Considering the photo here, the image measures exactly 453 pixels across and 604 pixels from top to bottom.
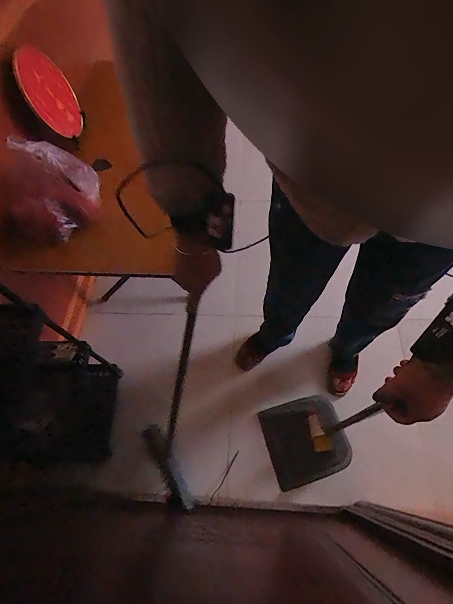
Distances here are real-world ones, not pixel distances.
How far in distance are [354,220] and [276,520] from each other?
0.845 m

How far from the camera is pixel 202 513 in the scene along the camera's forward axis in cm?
90.7

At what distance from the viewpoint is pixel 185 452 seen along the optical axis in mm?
987

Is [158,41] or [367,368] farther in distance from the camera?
[367,368]

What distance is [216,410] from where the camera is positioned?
105.9 centimetres

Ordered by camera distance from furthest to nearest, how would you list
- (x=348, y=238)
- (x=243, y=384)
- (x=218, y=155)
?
(x=243, y=384)
(x=348, y=238)
(x=218, y=155)

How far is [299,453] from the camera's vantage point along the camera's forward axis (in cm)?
95.8

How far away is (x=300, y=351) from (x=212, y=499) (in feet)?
1.786

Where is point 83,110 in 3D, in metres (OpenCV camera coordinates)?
(-0.490, -0.655, 1.070)

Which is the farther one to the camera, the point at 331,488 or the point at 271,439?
the point at 271,439

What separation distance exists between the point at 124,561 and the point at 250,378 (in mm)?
598

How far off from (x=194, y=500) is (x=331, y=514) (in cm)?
38.5

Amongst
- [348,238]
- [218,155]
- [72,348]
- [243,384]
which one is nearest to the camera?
[218,155]

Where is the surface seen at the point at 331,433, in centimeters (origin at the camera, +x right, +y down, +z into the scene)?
(31.8, 39.6, 95.6)

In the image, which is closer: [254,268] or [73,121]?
[73,121]

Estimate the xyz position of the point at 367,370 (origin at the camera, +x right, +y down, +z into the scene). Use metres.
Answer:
(0.468, 0.225, 1.041)

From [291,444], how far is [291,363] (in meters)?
0.270

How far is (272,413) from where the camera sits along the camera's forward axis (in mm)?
1036

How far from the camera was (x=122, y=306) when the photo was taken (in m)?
1.259

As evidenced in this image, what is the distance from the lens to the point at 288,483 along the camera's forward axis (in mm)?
932

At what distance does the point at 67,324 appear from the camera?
44.67 inches

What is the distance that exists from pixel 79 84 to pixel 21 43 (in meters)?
0.290

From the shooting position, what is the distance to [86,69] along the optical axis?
1.177 meters
